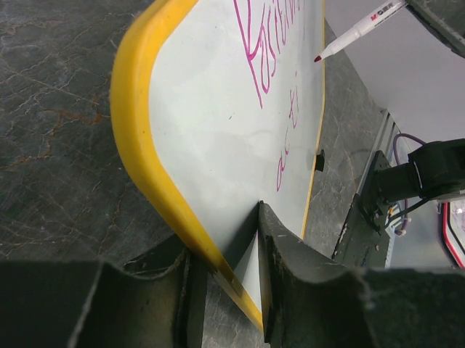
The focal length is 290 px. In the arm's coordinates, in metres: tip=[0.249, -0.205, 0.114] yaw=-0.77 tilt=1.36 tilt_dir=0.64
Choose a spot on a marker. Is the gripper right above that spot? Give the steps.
Marker: pixel (368, 25)
Where the gripper would land: (232, 211)
Gap right in the image ≈ 0.068 m
Gap up in the image ≈ 0.130 m
Image right, in the arm's axes = (cos(yaw), sin(yaw)) = (cos(-0.77), sin(-0.77)) = (0.718, -0.696)
Image up, in the arm's axes = (-sin(yaw), cos(yaw)) = (0.696, 0.718)
Move = gap right * image right + gap up * image up = 0.068 * (0.718, -0.696) + 0.130 * (0.696, 0.718) = (0.139, 0.046) m
Target = tip + move = (0.249, -0.205) + (0.139, 0.046) = (0.388, -0.159) m
Length of the move = sqrt(0.139^2 + 0.046^2) = 0.146 m
Lined up (within 0.02 m)? 0.146 >= 0.02, so no
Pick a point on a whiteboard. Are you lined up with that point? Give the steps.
Whiteboard: pixel (236, 92)
Where the gripper would land: (232, 211)
Gap right in the image ≈ -0.034 m
Gap up in the image ≈ 0.028 m
Image right, in the arm's axes = (cos(yaw), sin(yaw)) = (cos(-0.77), sin(-0.77)) = (0.718, -0.696)
Image up, in the arm's axes = (-sin(yaw), cos(yaw)) = (0.696, 0.718)
Move = gap right * image right + gap up * image up = -0.034 * (0.718, -0.696) + 0.028 * (0.696, 0.718) = (-0.005, 0.044) m
Target = tip + move = (0.249, -0.205) + (-0.005, 0.044) = (0.244, -0.161) m
Length of the move = sqrt((-0.005)^2 + 0.044^2) = 0.044 m
Lined up (within 0.02 m)? 0.044 >= 0.02, so no
